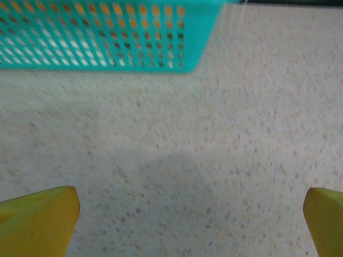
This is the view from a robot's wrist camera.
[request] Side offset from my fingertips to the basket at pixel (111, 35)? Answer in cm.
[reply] Roughly 7.5 cm left.
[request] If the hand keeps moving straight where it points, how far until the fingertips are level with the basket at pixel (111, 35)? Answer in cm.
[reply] 15.6 cm along the approach axis.
